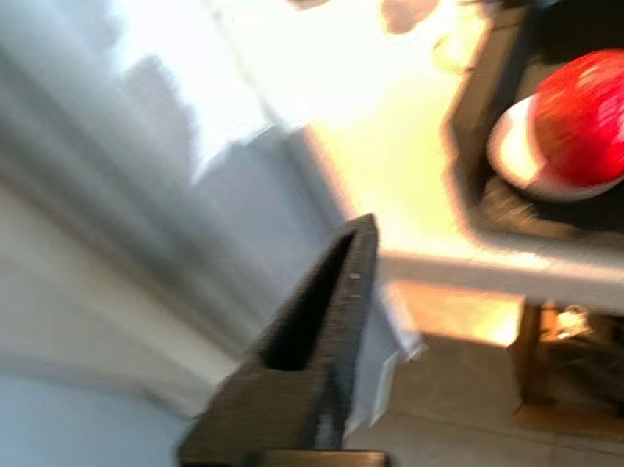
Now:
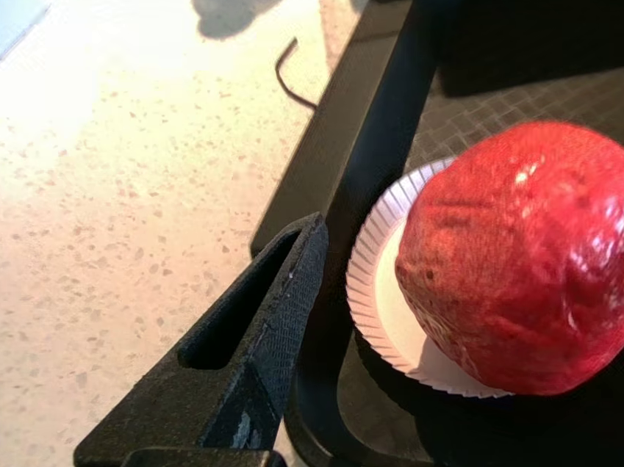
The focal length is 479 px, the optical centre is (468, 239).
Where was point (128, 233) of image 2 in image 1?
[361, 136]
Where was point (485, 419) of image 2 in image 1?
[566, 213]
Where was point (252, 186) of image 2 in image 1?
[428, 113]
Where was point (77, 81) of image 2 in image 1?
[318, 59]
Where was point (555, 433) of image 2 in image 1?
[603, 219]
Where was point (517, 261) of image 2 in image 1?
[589, 97]
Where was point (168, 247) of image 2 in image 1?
[384, 142]
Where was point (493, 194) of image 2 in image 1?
[579, 73]
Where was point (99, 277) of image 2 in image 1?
[349, 156]
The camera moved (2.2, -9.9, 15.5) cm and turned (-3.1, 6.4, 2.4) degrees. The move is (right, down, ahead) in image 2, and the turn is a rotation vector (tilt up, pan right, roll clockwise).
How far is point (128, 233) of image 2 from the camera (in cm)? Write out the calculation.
Same point in image 1: (361, 136)
Lens distortion: small
With the camera's turn undone = (361, 136) rotated by (3.1, -6.4, -2.4) degrees = (296, 111)
Disparity in x = 296 - 128 = 168 px
Pixels from centre = 296 - 468 = -172 px
Depth = (focal length * move right - pixels from centre * move ahead) / disparity = (479 * 2.2 - (-172) * 15.5) / 168 = (1053.8 - (-2666)) / 168 = 3719.8 / 168 = 22.1 cm
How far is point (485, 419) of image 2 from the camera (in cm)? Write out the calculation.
Same point in image 1: (566, 213)
Lens distortion: small
With the camera's turn undone = (566, 213) rotated by (3.1, -6.4, -2.4) degrees = (510, 185)
Disparity in y = 185 - 419 = -234 px
Pixels from centre = 185 - 239 = -54 px
Depth = (focal length * move down - pixels from centre * move ahead) / disparity = (479 * (-9.9) - (-54) * 15.5) / (-234) = (-4742.1 - (-837)) / (-234) = -3905.1 / (-234) = 16.7 cm
